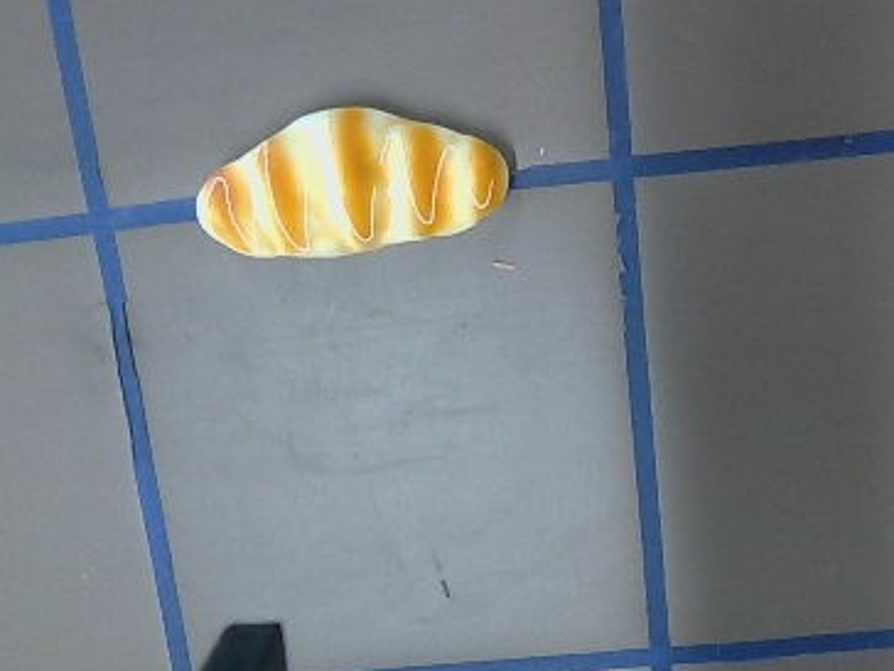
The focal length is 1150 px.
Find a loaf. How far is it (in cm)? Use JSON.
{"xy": [354, 185], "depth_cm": 49.6}
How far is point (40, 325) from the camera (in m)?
0.54
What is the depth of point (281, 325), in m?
0.53
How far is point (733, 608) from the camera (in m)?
0.56
